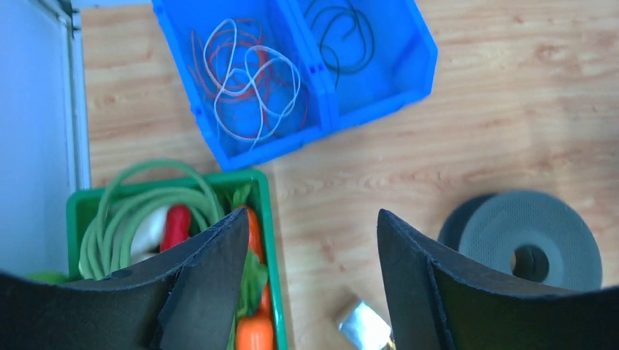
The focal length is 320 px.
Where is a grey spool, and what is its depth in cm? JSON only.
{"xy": [525, 225], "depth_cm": 41.6}
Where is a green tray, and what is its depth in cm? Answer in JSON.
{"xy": [226, 181], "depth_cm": 40.3}
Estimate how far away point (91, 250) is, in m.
0.353
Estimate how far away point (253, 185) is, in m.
0.428
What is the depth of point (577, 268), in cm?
41.3
